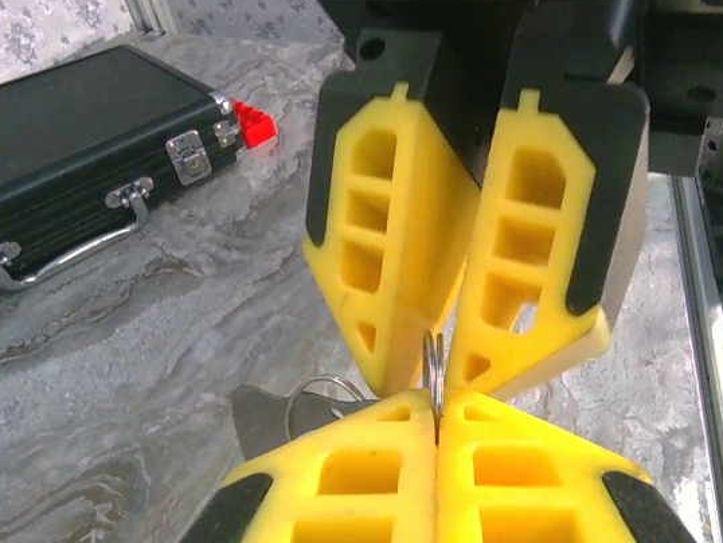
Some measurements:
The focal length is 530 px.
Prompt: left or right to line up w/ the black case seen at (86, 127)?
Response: left

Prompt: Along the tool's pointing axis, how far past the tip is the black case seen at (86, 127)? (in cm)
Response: 31.8

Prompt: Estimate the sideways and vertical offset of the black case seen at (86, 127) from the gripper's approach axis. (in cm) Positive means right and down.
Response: [-26.4, 3.5]

